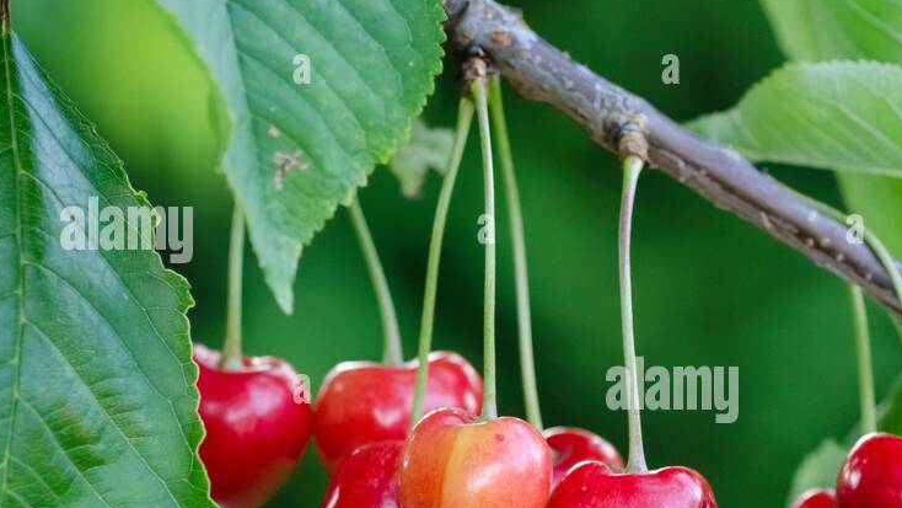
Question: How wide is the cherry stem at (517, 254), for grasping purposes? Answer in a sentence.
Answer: The breadth of the cherry stem at (517, 254) is about 0.2 cm.

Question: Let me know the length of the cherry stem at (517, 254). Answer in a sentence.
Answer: The span of the cherry stem at (517, 254) along its longest direction is 4.6 cm.

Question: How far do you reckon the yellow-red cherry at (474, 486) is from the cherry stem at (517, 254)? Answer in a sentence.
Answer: Measured point to point, the yellow-red cherry at (474, 486) and the cherry stem at (517, 254) are 4.6 cm apart.

